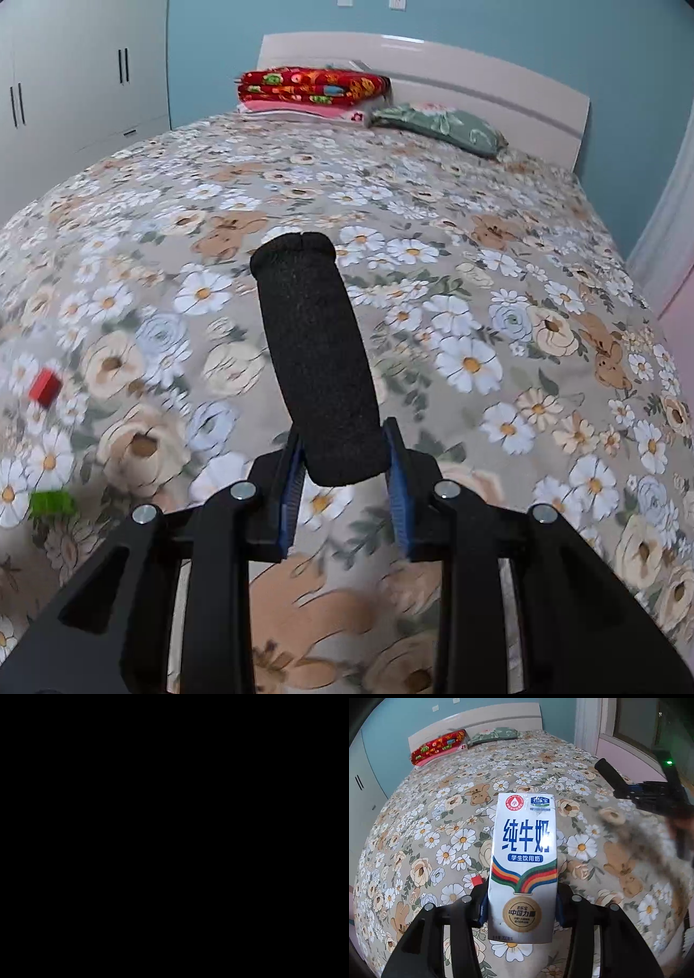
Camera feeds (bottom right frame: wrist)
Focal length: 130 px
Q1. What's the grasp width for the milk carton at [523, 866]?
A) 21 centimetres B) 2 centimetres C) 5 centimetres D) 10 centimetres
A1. C

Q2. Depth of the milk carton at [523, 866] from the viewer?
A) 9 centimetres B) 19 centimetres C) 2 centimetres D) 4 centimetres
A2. A

